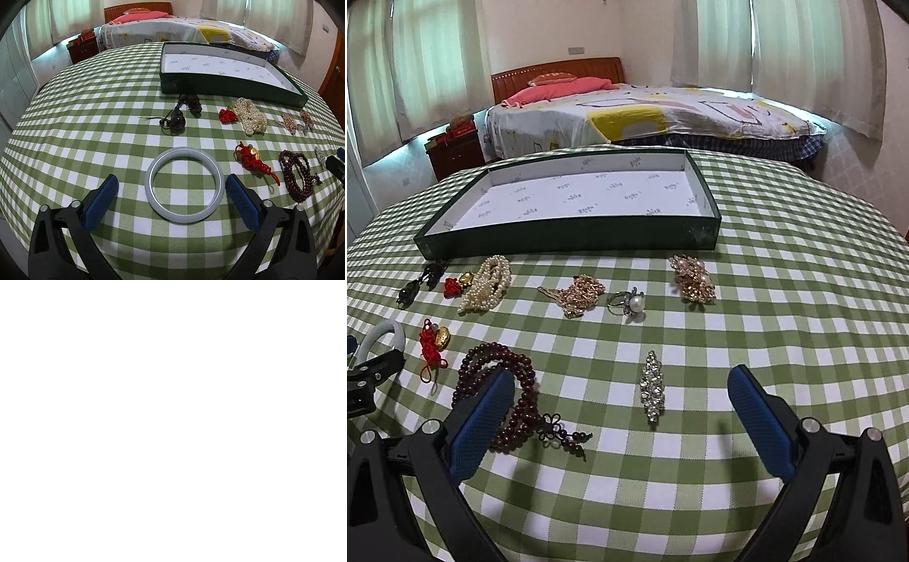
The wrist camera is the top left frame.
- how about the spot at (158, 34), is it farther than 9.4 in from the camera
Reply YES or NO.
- YES
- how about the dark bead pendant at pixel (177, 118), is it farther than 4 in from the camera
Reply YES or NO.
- YES
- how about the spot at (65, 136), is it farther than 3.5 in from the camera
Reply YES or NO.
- YES
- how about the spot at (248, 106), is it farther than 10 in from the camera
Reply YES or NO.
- NO
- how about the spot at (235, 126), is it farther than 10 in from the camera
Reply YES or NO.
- NO
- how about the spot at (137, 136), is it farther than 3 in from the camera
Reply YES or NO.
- YES
